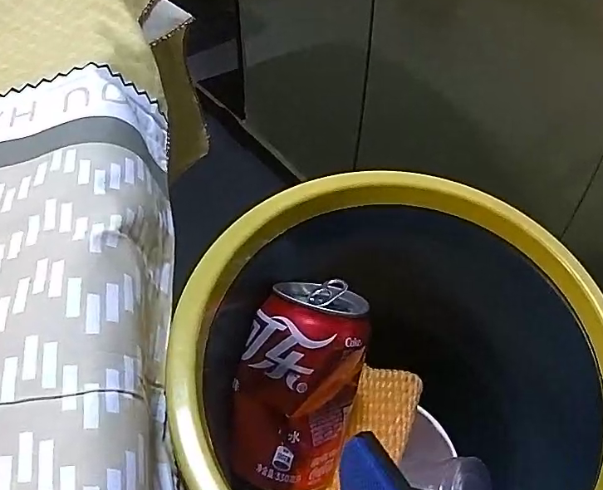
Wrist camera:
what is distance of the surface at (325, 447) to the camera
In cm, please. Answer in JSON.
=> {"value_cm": 27.7}
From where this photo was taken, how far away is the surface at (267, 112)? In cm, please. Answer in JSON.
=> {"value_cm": 118.9}
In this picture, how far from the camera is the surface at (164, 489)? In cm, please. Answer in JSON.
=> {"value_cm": 16.6}
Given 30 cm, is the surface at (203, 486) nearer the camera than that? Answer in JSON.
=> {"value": true}
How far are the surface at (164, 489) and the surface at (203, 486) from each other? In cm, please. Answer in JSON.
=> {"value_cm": 1.5}
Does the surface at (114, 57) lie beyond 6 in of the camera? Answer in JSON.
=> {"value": true}
